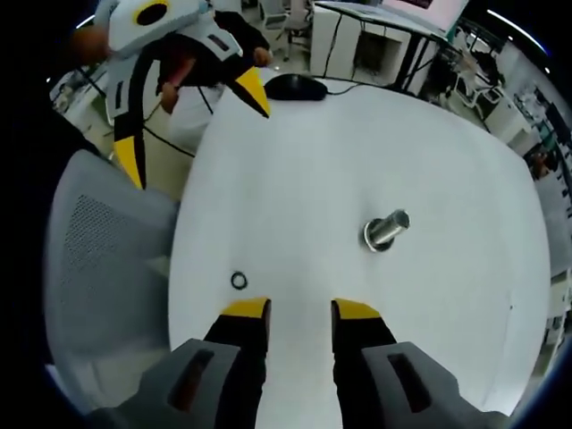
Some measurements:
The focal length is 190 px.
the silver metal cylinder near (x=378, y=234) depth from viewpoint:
17 centimetres
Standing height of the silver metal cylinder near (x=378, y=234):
7 centimetres
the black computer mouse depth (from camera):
26 centimetres
